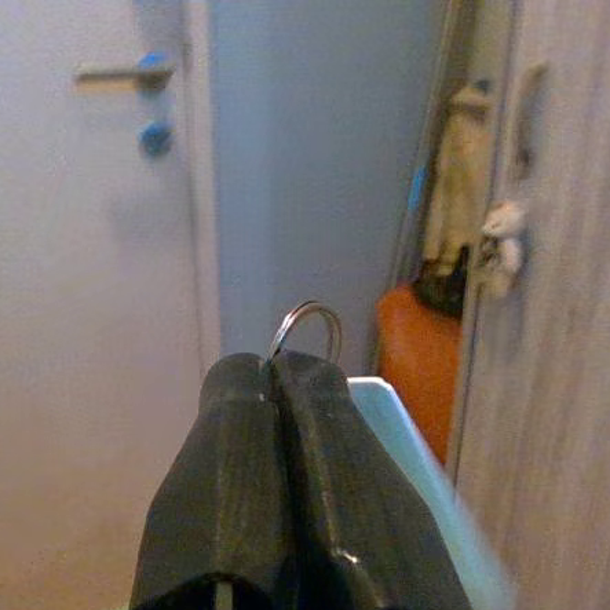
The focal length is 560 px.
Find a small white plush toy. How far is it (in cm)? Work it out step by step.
Position in the image: (503, 227)
Endpoints: (498, 297), (505, 202)
Apparent size = sqrt((505 - 498)^2 + (297 - 202)^2) = 95 px
Actual size ≈ 11.3 cm
Depth = focal length * actual size / apparent size = 560 * 11.3 / 95 = 66.6 cm
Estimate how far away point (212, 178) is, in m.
0.84
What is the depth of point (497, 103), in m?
0.66
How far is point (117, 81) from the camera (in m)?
0.75
